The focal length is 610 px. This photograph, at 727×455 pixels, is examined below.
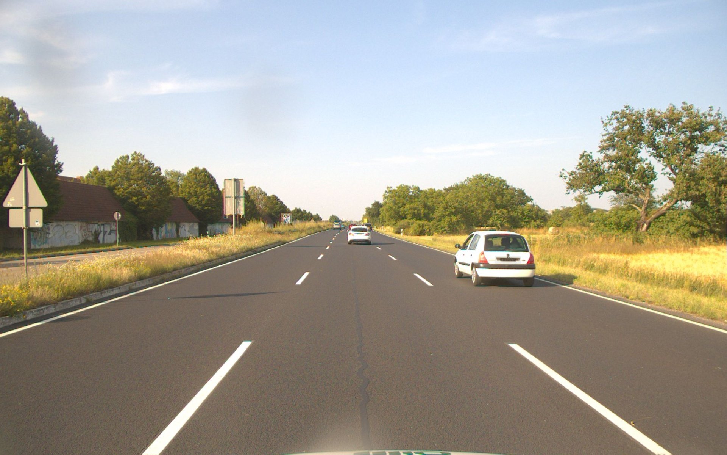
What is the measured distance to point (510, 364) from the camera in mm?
6837

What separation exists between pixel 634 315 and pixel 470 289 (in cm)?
497

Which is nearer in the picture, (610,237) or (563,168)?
(610,237)

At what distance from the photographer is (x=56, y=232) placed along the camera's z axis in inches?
2259

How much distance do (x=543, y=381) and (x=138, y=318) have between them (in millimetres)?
6876

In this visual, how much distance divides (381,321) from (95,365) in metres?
4.52

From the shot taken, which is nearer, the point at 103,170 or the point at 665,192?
the point at 665,192

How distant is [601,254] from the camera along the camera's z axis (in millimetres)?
28494

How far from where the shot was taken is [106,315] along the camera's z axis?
34.5 ft

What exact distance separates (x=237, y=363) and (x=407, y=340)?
250 centimetres

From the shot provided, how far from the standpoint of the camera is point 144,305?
11.7m

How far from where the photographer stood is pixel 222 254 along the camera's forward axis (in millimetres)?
25609

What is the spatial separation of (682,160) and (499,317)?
31435mm

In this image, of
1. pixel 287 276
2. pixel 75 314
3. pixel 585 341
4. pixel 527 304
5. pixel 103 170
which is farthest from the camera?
pixel 103 170

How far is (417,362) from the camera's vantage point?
6.92 meters

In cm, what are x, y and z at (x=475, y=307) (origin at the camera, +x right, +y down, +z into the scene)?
(204, 154, 1180)

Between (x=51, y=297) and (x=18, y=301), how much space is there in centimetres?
84

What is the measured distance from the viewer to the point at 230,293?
14.0 meters

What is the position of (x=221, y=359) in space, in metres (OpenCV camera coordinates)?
(-1.73, 1.51, 7.17)

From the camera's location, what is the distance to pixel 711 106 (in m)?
37.5

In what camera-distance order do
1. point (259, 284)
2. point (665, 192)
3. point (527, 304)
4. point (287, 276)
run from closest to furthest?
point (527, 304) < point (259, 284) < point (287, 276) < point (665, 192)

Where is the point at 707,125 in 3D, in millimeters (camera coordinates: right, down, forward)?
(19909, -5514, 36030)

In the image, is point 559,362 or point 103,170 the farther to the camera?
point 103,170
